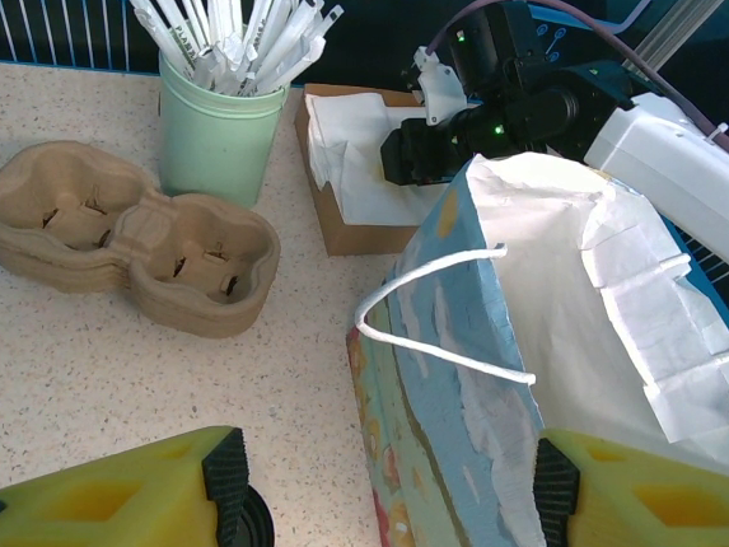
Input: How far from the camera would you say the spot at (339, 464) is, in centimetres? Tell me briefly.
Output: It's roughly 42.5 cm from the lens.
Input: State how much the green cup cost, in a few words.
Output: Can't tell from the photo.
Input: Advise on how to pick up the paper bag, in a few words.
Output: Lift it gently by its handle.
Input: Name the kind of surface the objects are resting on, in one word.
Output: Countertop
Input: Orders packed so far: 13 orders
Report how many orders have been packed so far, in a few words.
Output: 13 orders
